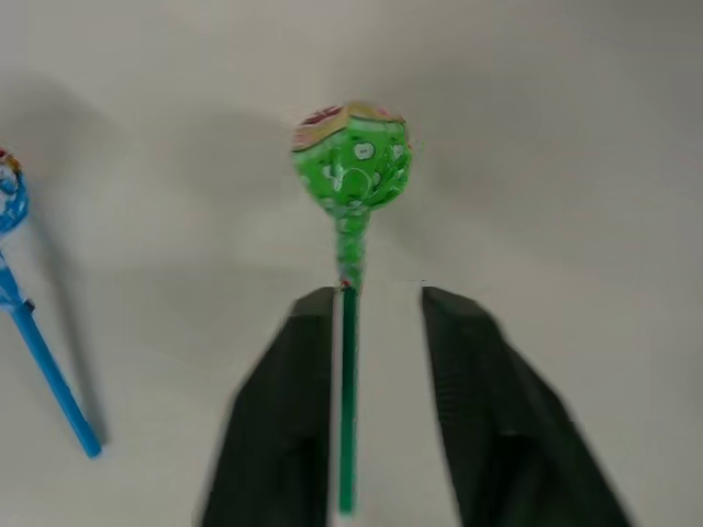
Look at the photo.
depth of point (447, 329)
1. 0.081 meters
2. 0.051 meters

1

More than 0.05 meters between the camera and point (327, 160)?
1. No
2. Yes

2

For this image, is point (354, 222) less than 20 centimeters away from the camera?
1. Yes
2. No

1

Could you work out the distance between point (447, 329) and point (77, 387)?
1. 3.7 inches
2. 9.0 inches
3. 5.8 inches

3

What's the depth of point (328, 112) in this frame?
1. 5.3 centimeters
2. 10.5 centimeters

2

